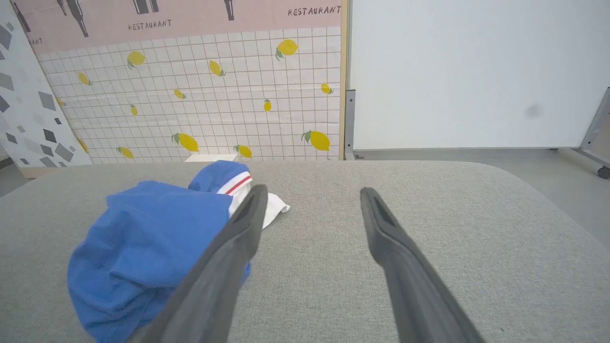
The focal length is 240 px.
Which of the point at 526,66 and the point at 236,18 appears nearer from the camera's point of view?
the point at 236,18

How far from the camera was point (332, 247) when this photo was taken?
26.6 cm

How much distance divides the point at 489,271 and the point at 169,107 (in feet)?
3.243

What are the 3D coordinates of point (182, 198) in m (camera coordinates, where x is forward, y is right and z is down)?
(0.229, -0.121, 0.027)

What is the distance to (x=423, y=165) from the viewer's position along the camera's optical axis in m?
0.424

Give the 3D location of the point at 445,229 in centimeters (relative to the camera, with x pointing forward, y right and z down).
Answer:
(28.4, 17.2, 7.2)

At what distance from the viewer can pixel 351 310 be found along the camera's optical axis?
0.682 feet

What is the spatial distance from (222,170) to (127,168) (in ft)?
0.947

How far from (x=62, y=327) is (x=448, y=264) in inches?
14.77

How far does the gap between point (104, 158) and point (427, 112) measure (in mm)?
1389

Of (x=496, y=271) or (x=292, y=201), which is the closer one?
(x=496, y=271)

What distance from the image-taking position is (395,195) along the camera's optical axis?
0.345 meters

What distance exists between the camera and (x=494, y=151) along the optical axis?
102.6 cm

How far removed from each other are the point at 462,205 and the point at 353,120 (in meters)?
0.676

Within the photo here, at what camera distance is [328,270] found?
9.50 inches

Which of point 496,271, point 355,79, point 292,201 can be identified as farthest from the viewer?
point 355,79

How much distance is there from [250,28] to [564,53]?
1096 mm

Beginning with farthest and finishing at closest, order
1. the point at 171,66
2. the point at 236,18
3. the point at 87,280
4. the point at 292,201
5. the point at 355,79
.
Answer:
the point at 355,79 → the point at 171,66 → the point at 236,18 → the point at 292,201 → the point at 87,280

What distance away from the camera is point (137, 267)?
7.22 inches

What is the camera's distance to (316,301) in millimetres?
214

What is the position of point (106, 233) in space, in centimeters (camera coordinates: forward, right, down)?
(18.6, -16.2, 5.0)

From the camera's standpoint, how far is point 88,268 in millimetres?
177

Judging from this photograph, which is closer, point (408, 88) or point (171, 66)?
point (171, 66)
